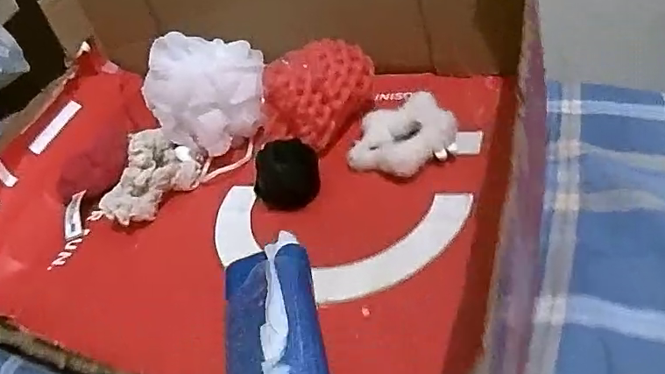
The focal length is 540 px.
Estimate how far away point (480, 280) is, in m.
0.207
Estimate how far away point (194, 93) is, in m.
0.313
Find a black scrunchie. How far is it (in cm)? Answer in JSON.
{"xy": [286, 168], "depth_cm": 26.6}
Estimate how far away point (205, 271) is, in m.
0.273
